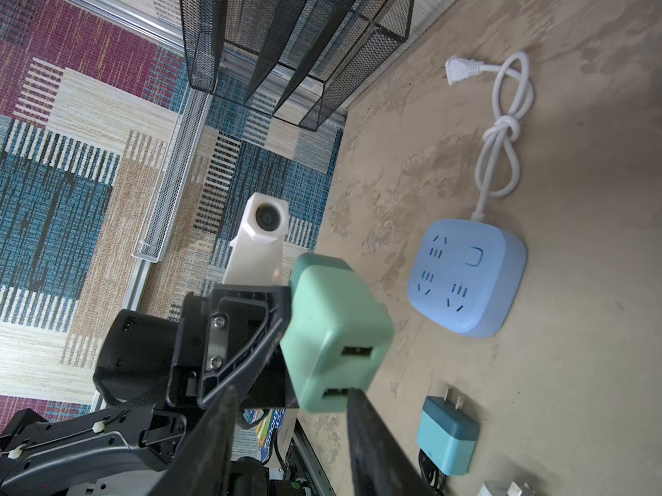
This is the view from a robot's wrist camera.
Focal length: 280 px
Straight-line range from the fingertips to the mint plug at (x=331, y=335): one inch.
From the hand's current position, the blue strip at (x=465, y=279) is to the right.
In the gripper's forward direction, the gap from the tips to the blue strip at (x=465, y=279) measures six inches.
